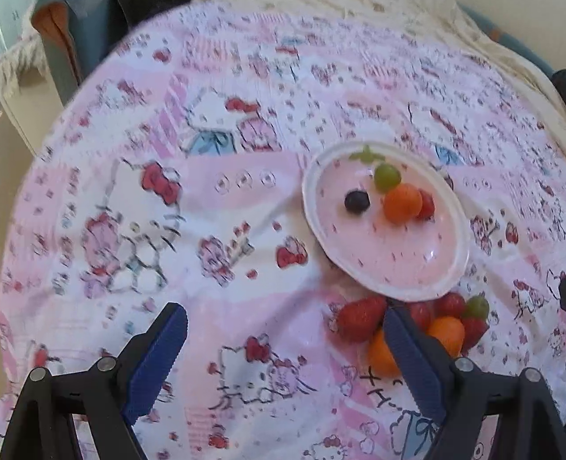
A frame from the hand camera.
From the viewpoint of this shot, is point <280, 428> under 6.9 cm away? no
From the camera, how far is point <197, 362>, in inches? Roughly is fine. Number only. 7
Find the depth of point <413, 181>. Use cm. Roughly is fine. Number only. 31
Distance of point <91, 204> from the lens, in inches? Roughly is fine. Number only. 8
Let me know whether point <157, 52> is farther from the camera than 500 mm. no
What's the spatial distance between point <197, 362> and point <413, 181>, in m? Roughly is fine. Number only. 0.30
